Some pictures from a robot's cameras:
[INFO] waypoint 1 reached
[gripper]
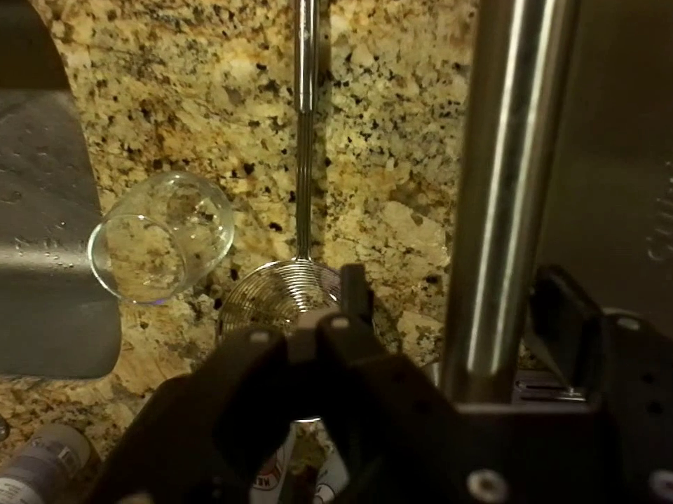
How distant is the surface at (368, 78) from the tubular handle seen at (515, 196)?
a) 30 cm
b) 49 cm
a
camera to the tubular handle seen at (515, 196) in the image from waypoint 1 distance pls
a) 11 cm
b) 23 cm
a
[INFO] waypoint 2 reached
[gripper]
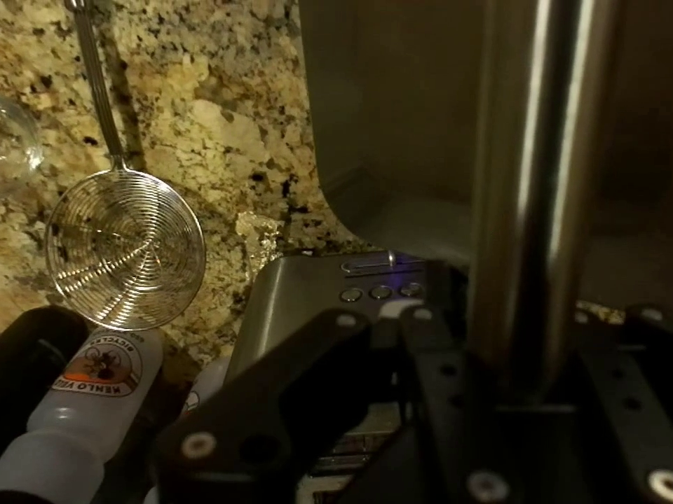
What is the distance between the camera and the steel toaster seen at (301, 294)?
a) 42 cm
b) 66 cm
a
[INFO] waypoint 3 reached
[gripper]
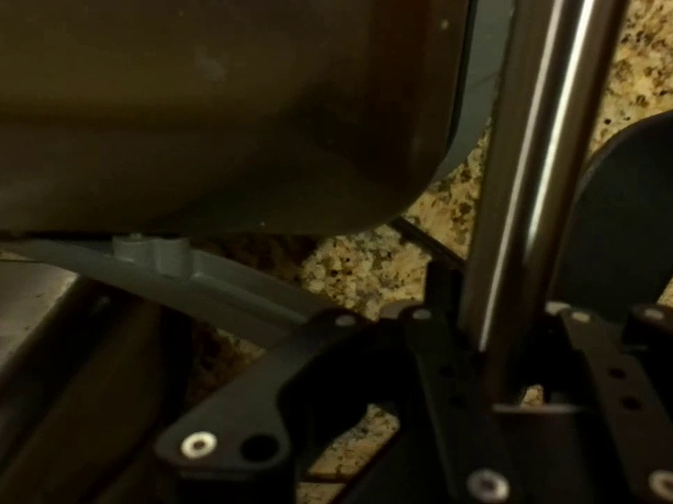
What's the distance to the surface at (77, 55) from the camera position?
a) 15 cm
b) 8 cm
a
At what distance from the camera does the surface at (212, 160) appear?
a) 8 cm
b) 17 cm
b
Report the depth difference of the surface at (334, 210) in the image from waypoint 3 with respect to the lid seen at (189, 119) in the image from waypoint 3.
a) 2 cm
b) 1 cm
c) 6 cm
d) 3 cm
d
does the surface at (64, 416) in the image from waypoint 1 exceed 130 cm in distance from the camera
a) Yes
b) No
b
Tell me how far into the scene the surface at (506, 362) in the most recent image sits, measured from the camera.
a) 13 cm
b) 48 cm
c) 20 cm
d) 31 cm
a
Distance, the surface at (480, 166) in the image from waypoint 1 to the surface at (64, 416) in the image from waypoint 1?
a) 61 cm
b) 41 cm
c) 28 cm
a
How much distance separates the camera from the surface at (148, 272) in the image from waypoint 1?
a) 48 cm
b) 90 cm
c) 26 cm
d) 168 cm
a
